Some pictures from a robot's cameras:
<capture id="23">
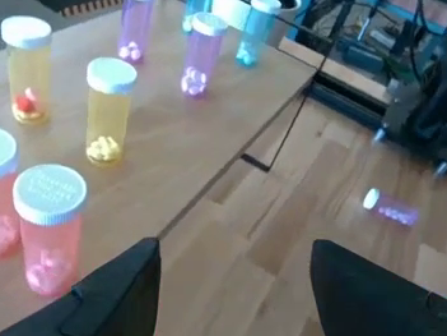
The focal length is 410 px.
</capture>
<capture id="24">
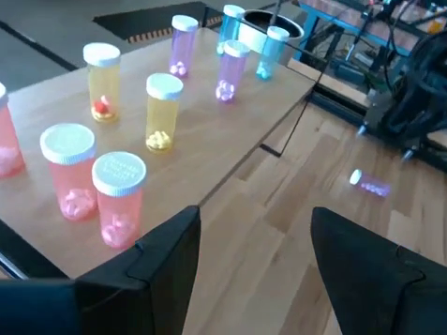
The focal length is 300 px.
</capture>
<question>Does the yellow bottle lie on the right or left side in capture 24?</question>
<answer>Left</answer>
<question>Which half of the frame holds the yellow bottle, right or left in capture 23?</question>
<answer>Left</answer>
